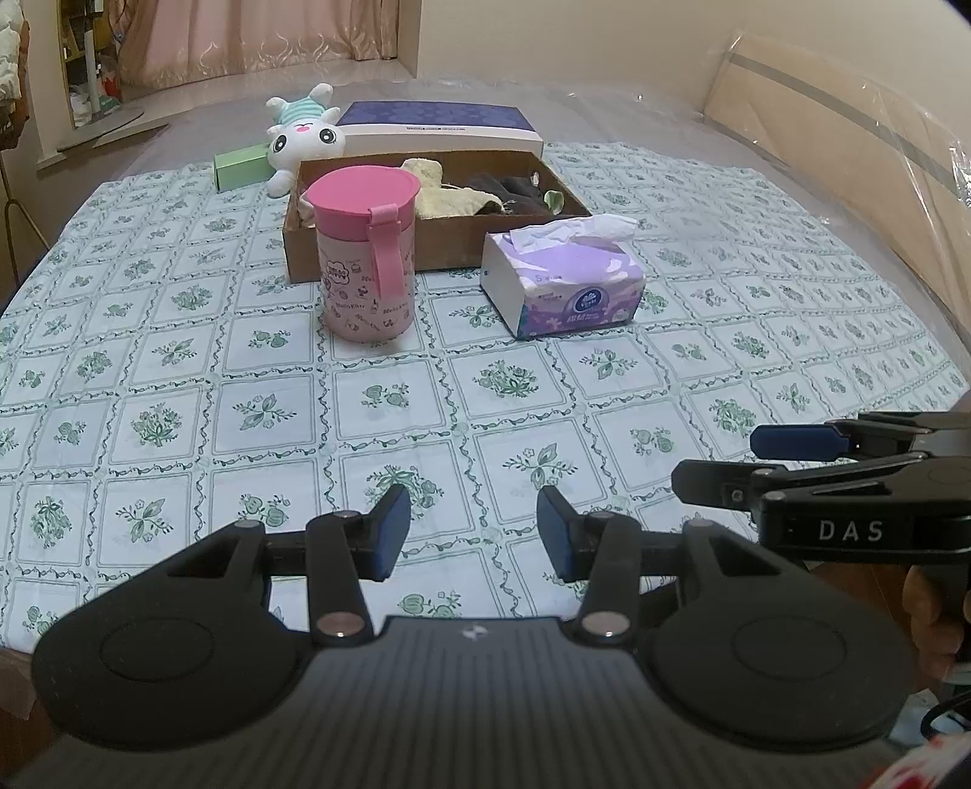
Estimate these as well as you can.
**Which image direction, left or right, takes a centred tool toward the white plush toy?**
left

**To push the purple tissue pack toward the white plush toy, should I put my hand on the right or left side of the purple tissue pack, as seen from the camera?**
right

**Trimming the picture from its left side, which would disappear sooner: the purple tissue pack or the pink jug?**
the pink jug

